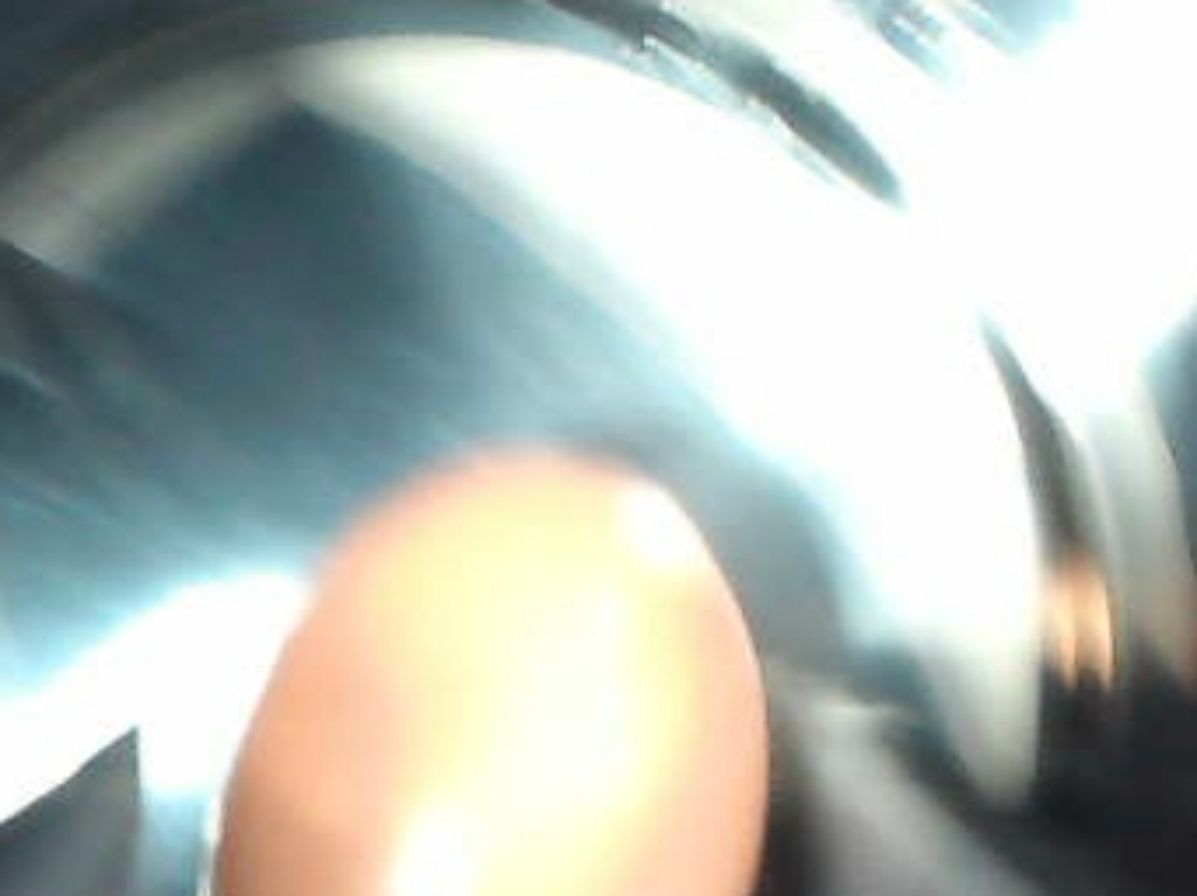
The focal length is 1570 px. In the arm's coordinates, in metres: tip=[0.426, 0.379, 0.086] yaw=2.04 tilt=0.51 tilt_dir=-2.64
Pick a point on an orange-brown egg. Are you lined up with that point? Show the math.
Orange-brown egg: pixel (491, 827)
Spot straight below the gripper: (516, 741)
Offset right in the image ≈ -0.002 m
Offset up in the image ≈ -0.006 m
Image right, in the arm's axes = (cos(yaw), sin(yaw)) = (cos(2.04), sin(2.04)) = (-0.452, 0.892)
Image up, in the arm's axes = (-sin(yaw), cos(yaw)) = (-0.892, -0.452)
Move = offset right × image right + offset up × image up = -0.002 × (-0.452, 0.892) + (-0.006) × (-0.892, -0.452) = (0.006, 0.001) m
Target = tip + move = (0.426, 0.379) + (0.006, 0.001) = (0.432, 0.380) m
Length of the move = √(0.006² + 0.001²) = 0.006 m
Lined up (within 0.02 m)? 0.006 < 0.02, so yes
